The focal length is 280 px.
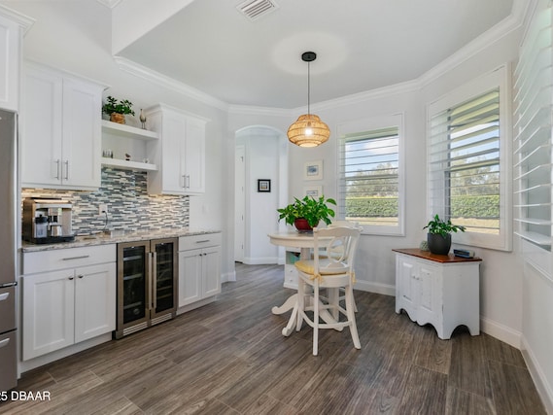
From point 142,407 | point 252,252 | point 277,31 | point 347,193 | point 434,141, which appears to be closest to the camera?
point 142,407

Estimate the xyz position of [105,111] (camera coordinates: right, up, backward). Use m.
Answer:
(-1.74, 0.98, -2.88)

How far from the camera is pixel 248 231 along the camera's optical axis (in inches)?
232

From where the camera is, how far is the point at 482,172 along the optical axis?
2.66 m

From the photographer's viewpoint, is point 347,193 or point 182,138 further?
point 347,193

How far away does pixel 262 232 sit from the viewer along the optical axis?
5907mm

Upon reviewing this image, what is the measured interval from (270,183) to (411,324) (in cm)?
389

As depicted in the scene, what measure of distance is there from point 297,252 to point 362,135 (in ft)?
6.45

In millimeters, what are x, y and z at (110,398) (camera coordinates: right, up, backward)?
(-1025, -1184, -1748)

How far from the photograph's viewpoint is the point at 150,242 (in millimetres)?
2721

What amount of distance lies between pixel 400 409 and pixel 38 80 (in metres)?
3.44

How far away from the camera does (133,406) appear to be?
167 centimetres

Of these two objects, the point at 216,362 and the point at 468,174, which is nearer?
the point at 216,362

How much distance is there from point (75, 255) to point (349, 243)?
7.39 ft

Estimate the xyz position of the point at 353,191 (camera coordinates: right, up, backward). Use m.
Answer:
(1.15, 0.23, -4.13)

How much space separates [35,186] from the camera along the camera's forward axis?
7.41 feet

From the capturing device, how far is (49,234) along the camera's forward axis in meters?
2.24

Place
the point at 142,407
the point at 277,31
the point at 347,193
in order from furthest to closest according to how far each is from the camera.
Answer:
the point at 347,193 > the point at 277,31 > the point at 142,407

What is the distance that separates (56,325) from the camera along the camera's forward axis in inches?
83.3

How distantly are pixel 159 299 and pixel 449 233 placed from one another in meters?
2.99

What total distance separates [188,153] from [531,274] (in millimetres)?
3515

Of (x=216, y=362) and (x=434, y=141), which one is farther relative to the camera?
(x=434, y=141)

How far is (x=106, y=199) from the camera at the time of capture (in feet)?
9.60
